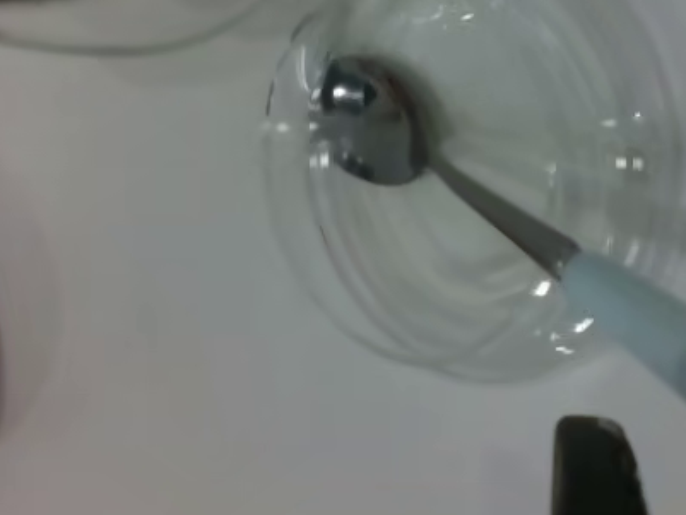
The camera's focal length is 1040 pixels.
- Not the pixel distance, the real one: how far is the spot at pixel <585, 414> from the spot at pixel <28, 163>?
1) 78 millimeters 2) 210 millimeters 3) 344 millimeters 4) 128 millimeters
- 2) 210 millimeters
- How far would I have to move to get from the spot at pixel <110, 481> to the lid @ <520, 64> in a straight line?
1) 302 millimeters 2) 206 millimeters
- 2) 206 millimeters
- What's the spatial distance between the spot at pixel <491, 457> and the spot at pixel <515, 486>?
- 8 millimeters
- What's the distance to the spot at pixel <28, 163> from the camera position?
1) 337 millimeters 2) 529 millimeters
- 1) 337 millimeters
